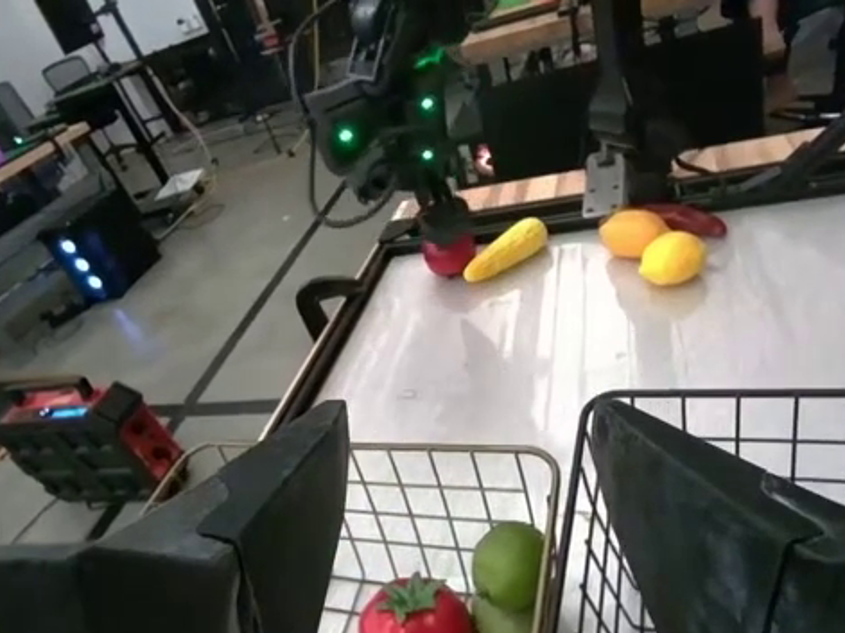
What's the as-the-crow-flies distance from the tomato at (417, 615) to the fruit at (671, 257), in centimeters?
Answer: Close to 43.4 centimeters.
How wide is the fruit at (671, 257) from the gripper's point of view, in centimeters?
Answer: Roughly 5.9 centimeters.
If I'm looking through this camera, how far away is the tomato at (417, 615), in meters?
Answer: The depth is 0.339 meters.
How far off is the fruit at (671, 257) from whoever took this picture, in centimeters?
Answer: 58.9 centimeters or so.
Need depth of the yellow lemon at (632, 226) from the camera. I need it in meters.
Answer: It's 0.648 meters away.
